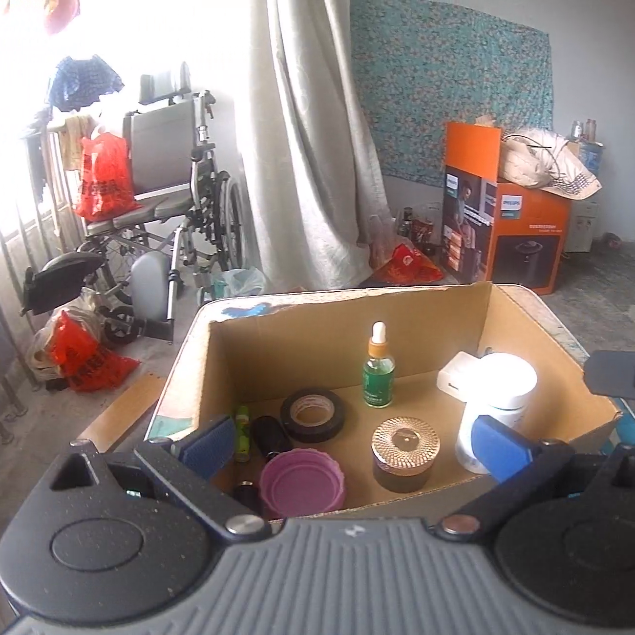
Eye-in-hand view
**Ignore everything else; how wide is the small green dropper bottle seen at [378, 369] (cm)? Round it.**
~3cm.

**closer one? the small green dropper bottle seen at [378, 369] / the cardboard box seen at [503, 232]**
The small green dropper bottle.

